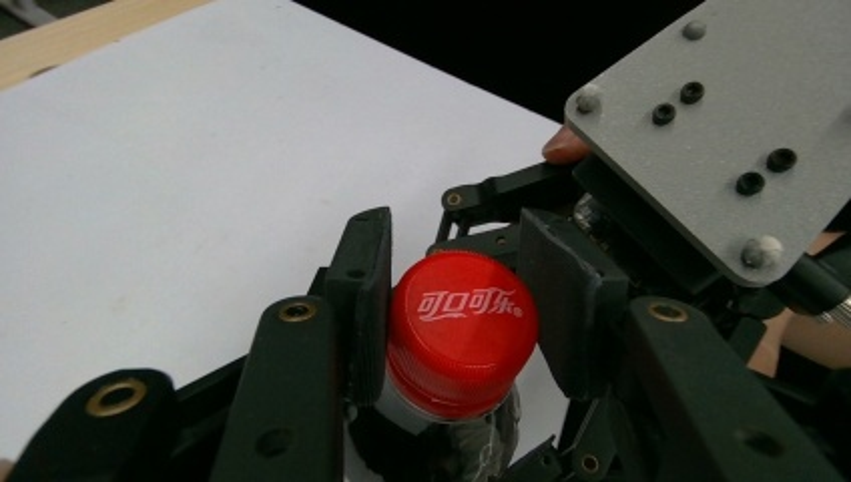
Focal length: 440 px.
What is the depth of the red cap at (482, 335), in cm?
9.0
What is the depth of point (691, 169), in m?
0.099
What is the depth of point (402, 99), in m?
0.457
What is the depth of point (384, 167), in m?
0.390
